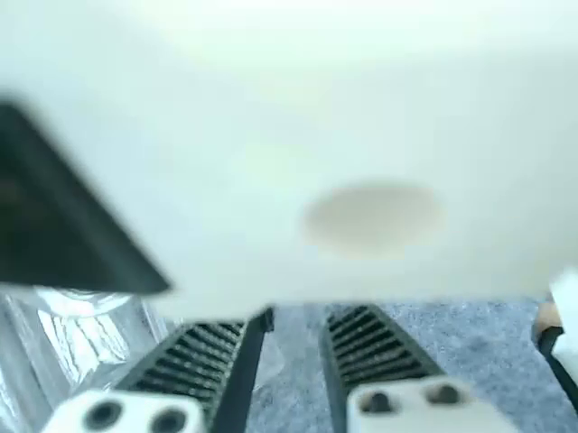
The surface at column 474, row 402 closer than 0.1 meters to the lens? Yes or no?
yes
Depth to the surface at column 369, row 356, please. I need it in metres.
about 0.093 meters
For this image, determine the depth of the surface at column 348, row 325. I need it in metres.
about 0.105 meters
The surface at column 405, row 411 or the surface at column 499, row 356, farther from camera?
the surface at column 499, row 356
